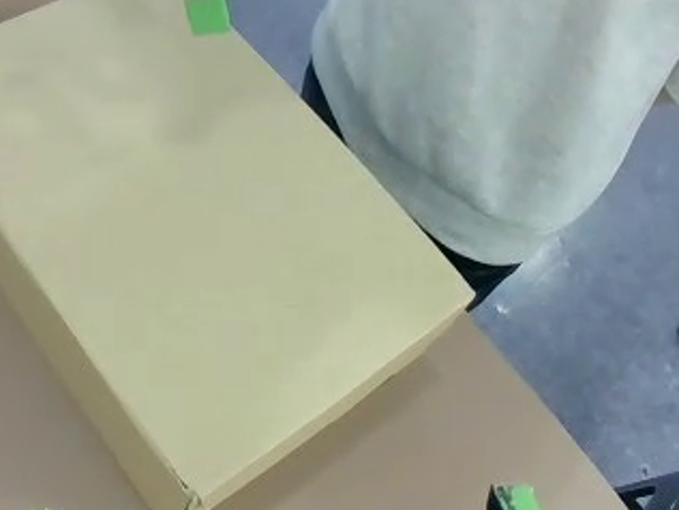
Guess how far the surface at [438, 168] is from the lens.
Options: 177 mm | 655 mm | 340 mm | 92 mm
655 mm
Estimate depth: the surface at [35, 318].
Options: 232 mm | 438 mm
438 mm
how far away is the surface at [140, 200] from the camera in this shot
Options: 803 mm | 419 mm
419 mm
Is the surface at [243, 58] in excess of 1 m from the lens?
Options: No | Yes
No
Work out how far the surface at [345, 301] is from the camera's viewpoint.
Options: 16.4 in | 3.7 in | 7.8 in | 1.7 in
16.4 in
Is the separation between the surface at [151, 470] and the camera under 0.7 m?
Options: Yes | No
Yes
